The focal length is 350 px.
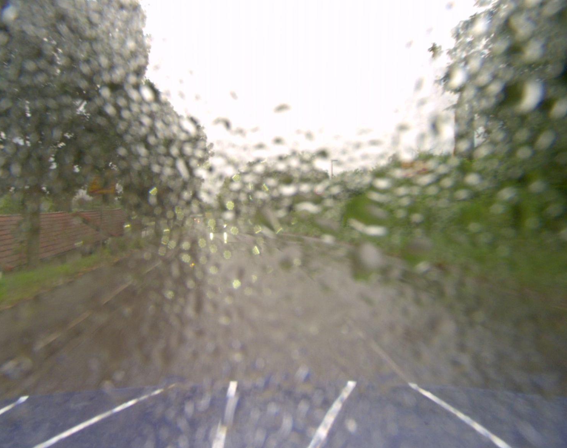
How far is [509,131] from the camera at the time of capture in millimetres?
12081

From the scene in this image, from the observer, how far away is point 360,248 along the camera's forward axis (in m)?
14.3

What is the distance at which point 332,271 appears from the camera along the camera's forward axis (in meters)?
9.56

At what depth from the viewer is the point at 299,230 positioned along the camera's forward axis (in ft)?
85.5

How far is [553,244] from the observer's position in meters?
7.97

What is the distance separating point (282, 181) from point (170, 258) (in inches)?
2018

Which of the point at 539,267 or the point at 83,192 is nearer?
the point at 539,267

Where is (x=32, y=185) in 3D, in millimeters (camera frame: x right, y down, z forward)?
(-6452, -981, 8035)

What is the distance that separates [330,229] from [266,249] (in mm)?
6399

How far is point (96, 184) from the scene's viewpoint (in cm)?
1110

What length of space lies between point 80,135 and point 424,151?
32.8 m

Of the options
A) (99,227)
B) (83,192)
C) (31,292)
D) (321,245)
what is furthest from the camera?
(99,227)

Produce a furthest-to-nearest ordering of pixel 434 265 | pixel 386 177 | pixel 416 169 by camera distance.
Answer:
pixel 386 177 > pixel 416 169 > pixel 434 265

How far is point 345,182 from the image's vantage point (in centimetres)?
4039

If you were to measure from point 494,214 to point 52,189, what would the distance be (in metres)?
11.2

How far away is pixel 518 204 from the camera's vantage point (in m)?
9.68

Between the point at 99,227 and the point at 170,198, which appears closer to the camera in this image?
the point at 99,227

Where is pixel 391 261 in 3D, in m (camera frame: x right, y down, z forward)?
(3.15, 1.13, 11.46)

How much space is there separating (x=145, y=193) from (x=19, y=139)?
33.9 feet

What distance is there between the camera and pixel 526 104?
11.1m

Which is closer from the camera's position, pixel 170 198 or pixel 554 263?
pixel 554 263

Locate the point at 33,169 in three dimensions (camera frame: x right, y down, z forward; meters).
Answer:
(-5.73, -1.23, 7.16)

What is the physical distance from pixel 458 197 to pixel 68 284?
41.2 ft
